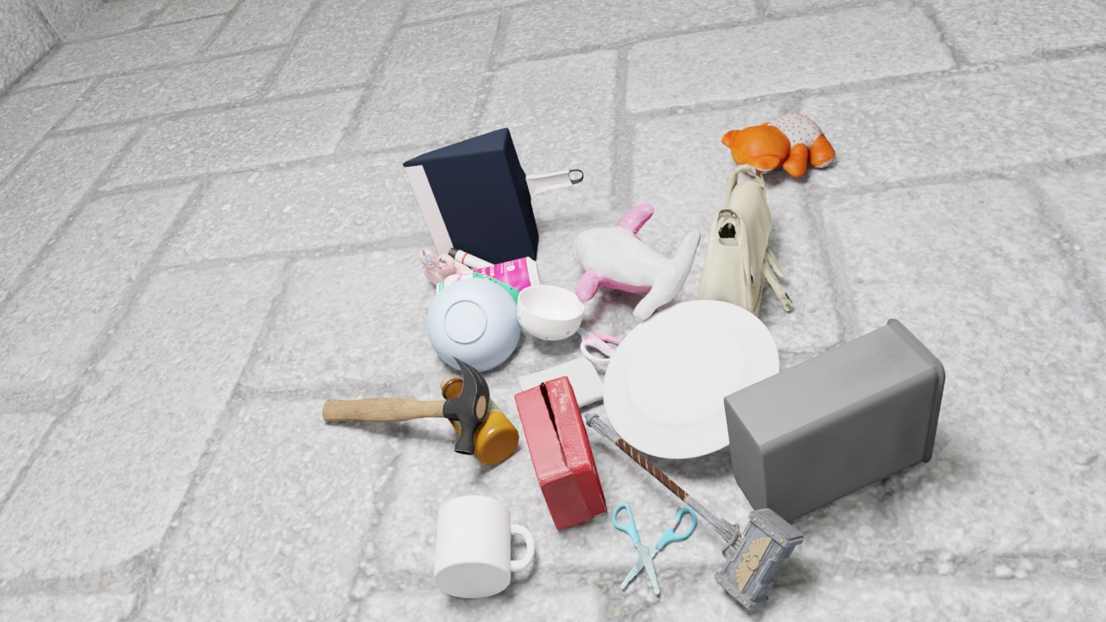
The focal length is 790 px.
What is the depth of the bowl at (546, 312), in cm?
122.0
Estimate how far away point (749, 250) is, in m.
1.13
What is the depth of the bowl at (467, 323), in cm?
121.5
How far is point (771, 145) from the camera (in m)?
1.38
